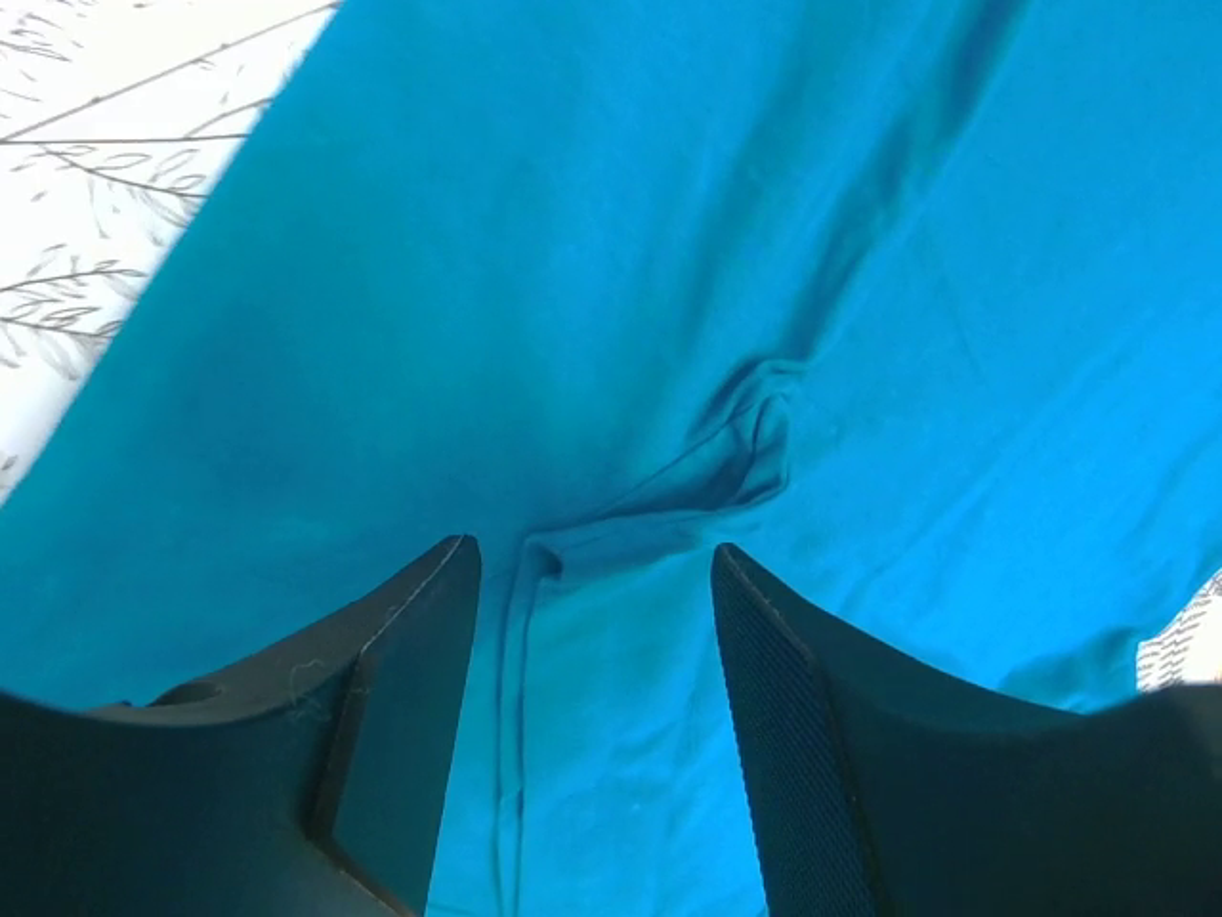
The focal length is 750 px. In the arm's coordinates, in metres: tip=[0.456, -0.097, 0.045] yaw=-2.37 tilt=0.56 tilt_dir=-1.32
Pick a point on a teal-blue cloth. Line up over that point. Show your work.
Teal-blue cloth: pixel (608, 287)
Where the gripper would land: (555, 499)
Offset right in the picture ≈ 0.011 m
Offset up in the picture ≈ 0.048 m
Picture right, in the arm's axes = (cos(yaw), sin(yaw)) = (cos(-2.37), sin(-2.37)) = (-0.717, -0.697)
Picture up, in the arm's axes = (-sin(yaw), cos(yaw)) = (0.697, -0.717)
Move = offset right · picture right + offset up · picture up = 0.011 · (-0.717, -0.697) + 0.048 · (0.697, -0.717) = (0.026, -0.042) m
Goal = tip + move = (0.456, -0.097) + (0.026, -0.042) = (0.482, -0.139) m
Distance to move = √(0.026² + (-0.042)²) = 0.049 m
Lined up before the move (within 0.02 m)? 0.049 ≥ 0.02, so no
